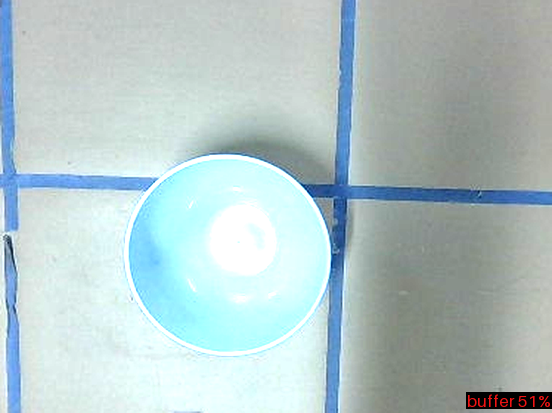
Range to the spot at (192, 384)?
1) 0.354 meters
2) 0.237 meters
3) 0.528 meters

3)

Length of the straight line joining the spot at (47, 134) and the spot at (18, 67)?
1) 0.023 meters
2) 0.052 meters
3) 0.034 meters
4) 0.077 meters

2)

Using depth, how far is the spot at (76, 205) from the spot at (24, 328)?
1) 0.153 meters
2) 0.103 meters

2)

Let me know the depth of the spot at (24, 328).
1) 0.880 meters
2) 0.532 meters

2)

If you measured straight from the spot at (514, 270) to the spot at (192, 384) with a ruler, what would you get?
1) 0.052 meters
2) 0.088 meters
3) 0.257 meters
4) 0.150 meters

3)

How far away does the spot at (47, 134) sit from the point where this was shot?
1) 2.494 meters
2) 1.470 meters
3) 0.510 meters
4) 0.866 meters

3)

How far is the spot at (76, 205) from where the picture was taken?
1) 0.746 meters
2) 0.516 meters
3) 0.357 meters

2)

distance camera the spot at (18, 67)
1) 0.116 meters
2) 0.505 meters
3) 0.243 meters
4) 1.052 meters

2)

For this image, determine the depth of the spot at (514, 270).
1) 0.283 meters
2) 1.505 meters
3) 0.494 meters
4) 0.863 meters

3)

